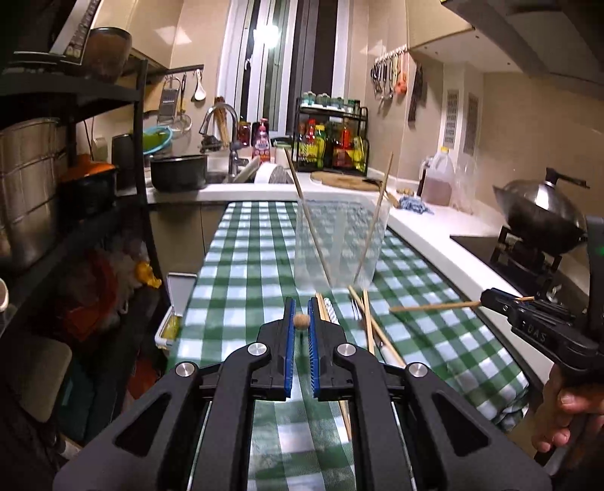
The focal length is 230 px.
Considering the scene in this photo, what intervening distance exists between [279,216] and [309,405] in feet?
1.84

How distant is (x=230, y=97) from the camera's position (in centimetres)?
117.3

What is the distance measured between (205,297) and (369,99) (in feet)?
4.32

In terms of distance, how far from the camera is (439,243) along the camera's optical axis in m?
0.47

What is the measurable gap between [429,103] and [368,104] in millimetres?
414

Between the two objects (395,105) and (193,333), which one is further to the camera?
(395,105)

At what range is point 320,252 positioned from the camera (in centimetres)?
35.2

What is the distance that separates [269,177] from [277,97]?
27.50 inches

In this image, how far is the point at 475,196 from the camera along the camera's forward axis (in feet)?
2.53

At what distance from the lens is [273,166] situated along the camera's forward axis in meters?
0.93

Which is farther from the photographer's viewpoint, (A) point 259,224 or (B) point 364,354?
(A) point 259,224

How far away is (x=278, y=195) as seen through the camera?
797mm

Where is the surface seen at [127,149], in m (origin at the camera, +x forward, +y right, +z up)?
(0.674, -0.706, 0.384)

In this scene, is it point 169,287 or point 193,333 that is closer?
point 193,333

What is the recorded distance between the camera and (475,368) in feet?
0.74

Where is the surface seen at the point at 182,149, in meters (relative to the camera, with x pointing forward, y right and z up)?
(1.138, -0.700, 0.558)

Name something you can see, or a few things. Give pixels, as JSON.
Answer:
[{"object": "clear plastic holder", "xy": [341, 241]}, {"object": "black shelf rack", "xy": [86, 228]}, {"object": "wooden chopstick", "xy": [302, 321]}]

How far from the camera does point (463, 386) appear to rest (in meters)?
0.20
